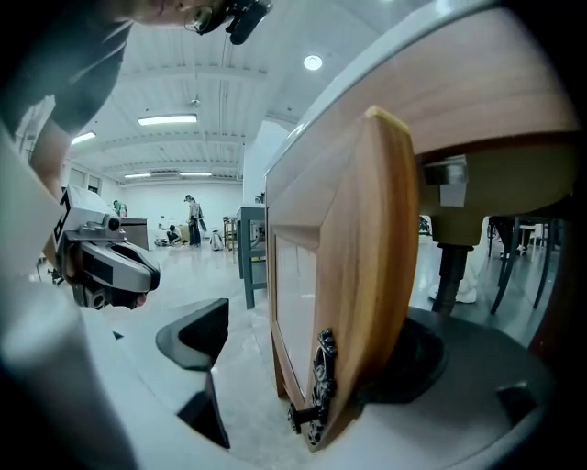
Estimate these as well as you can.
Tell me the distance between the camera and pixel column 289, row 244.
A: 393 millimetres
B: 196 millimetres
Answer: B
quick check: pixel column 377, row 179 or pixel column 276, row 253 closer to cam?
A: pixel column 377, row 179
B: pixel column 276, row 253
Answer: A
Depth estimate for pixel column 330, row 164, please.
A: 102 millimetres
B: 516 millimetres
C: 175 millimetres
D: 301 millimetres
Answer: A
Is pixel column 284, row 171 more remote from the camera than pixel column 351, row 114?
A: No
B: Yes
Answer: B
Pixel column 296, row 156 is how far from the camera?
A: 321 millimetres
B: 76 millimetres
C: 157 millimetres
D: 657 millimetres
Answer: C
how far apart pixel column 330, row 164 and pixel column 351, row 114
A: 23 millimetres
B: 41 millimetres
Answer: B
